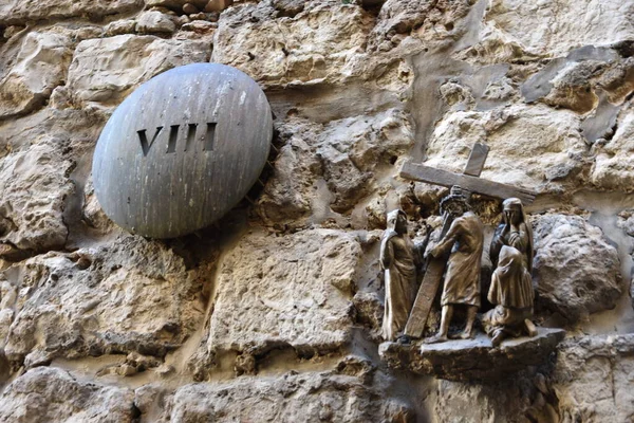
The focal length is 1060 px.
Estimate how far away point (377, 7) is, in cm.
351.0
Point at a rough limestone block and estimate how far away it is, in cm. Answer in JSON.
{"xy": [513, 145], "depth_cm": 291.5}
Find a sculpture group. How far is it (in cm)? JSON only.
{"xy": [460, 262], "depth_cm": 258.3}
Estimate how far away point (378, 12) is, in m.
3.50
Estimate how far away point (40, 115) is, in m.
3.76
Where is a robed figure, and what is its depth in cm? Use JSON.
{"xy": [460, 264], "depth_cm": 257.8}
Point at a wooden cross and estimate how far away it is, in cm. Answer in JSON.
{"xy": [467, 185], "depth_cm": 271.7}
